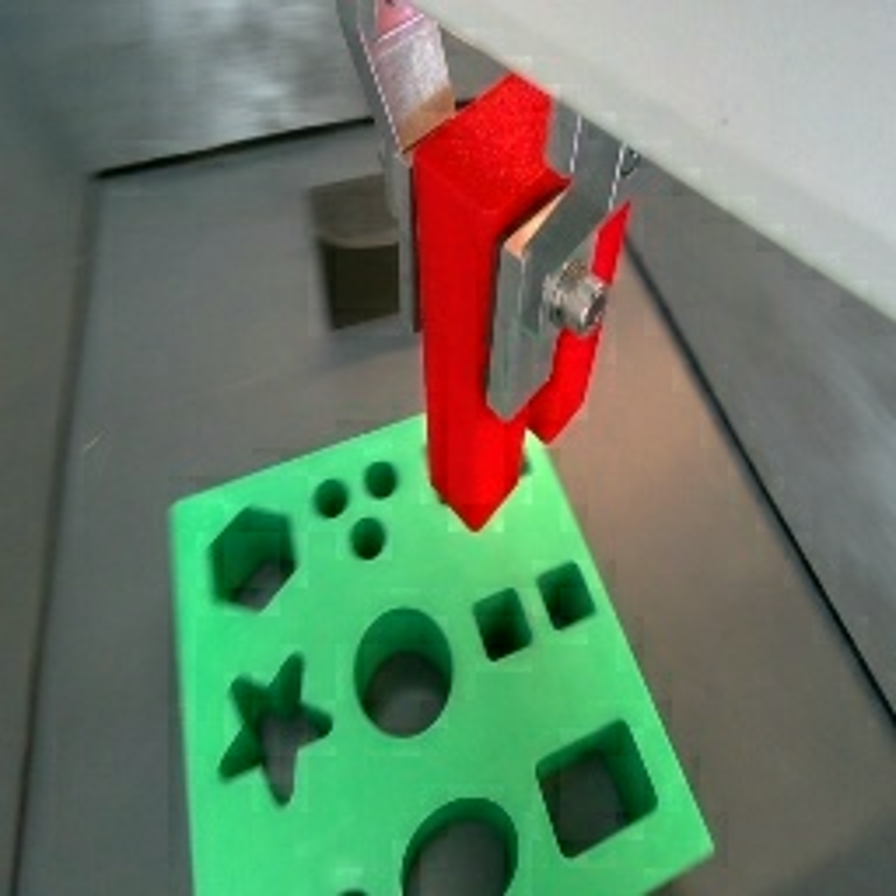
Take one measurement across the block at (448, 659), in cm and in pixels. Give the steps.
Physical span: about 23.8 cm
Endpoints: (179, 675), (626, 650)
Span in the image = sqrt((626 - 179)^2 + (675 - 650)^2) = 448 px
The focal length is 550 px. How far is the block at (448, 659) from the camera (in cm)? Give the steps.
Distance = focal length * physical span / span in the image = 550 * 23.8 / 448 = 29.2 cm
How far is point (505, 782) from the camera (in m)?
0.27
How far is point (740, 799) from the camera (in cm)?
30.7
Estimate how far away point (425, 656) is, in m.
0.34
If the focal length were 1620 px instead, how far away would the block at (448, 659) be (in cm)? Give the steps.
Distance = focal length * physical span / span in the image = 1620 * 23.8 / 448 = 86.1 cm
